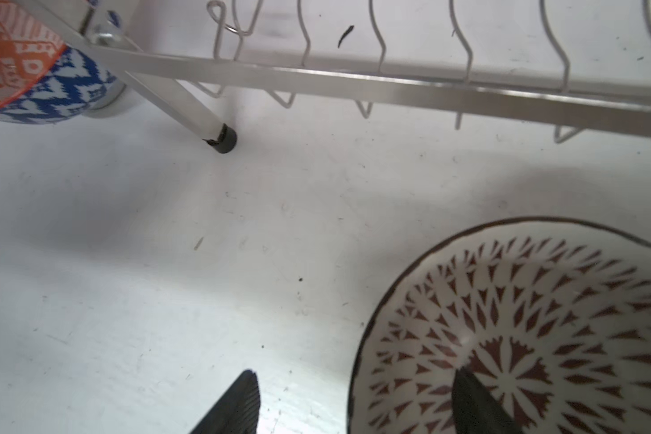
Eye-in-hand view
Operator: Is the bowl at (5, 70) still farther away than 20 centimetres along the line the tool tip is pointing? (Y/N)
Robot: N
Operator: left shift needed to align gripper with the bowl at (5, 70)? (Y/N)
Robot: Y
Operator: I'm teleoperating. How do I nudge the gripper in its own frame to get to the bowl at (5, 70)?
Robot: left 23.3 centimetres; up 7.7 centimetres; forward 16.0 centimetres
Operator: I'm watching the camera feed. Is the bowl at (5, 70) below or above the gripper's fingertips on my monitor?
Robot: above
